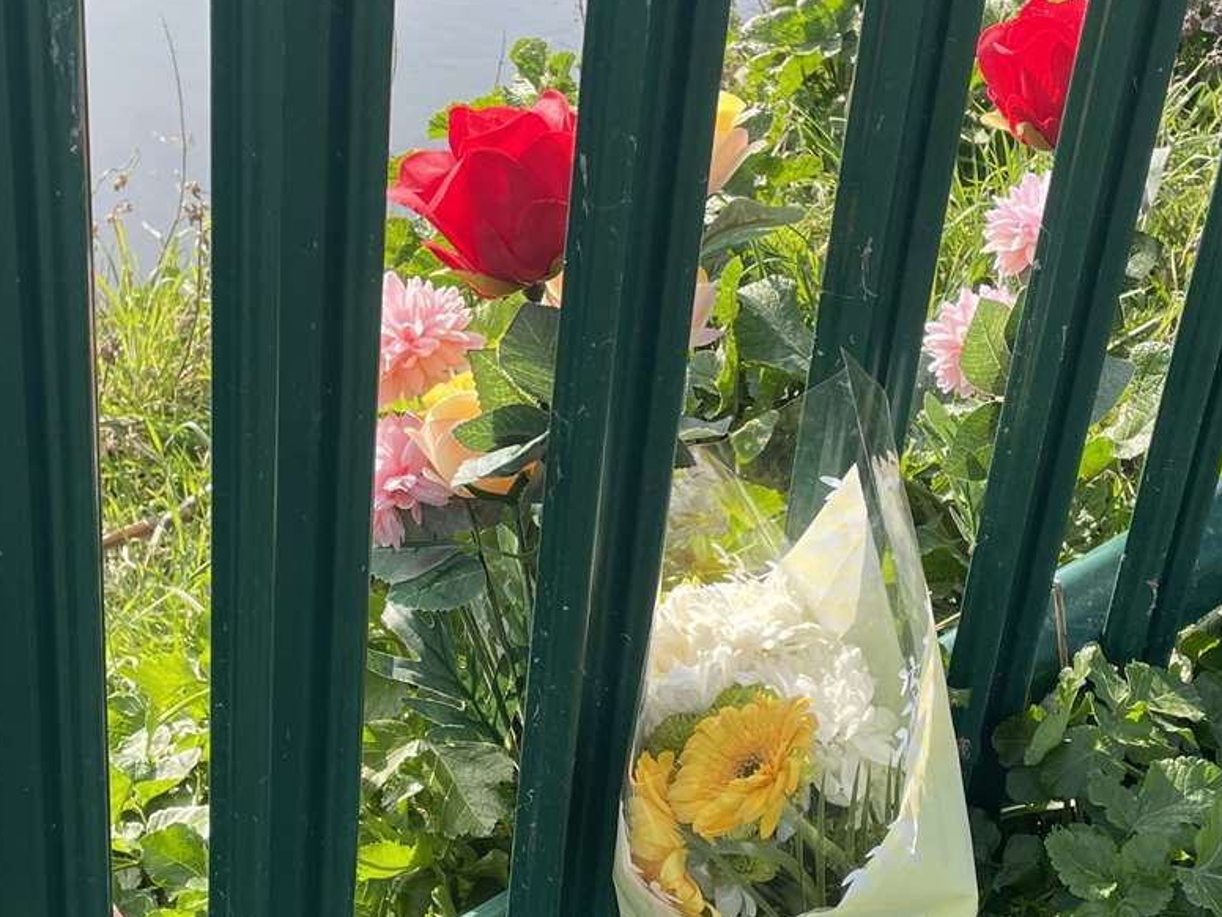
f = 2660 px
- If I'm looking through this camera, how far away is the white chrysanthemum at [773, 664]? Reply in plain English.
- I'd estimate 1.35 metres.
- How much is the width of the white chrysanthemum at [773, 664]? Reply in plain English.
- That'd be about 0.10 metres.
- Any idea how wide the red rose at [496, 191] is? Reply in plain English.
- Around 0.10 metres, I'd say.
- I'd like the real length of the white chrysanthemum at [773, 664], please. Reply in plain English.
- About 0.14 metres, I think.
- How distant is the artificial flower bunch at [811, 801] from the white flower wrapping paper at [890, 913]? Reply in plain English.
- Roughly 0.08 metres.
